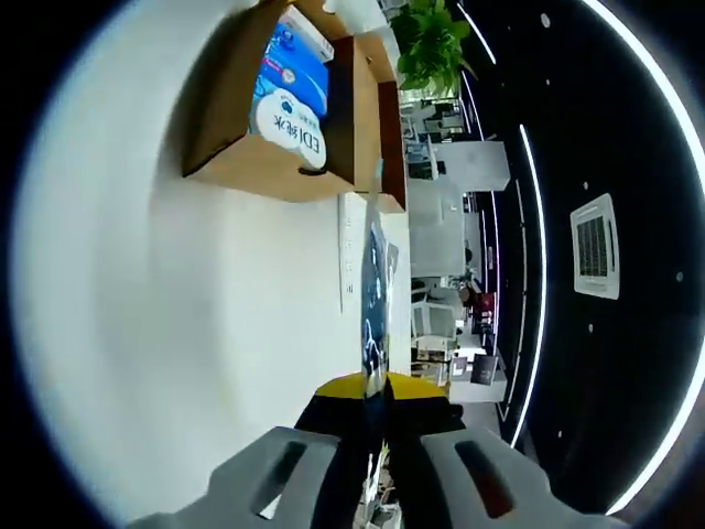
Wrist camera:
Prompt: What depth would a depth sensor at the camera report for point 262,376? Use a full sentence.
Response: Point 262,376 appears at a camera distance of 0.7 feet.

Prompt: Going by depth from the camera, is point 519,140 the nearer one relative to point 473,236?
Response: Yes.

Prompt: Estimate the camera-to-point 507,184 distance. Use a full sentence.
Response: Measured from the camera, point 507,184 is 13.6 feet away.

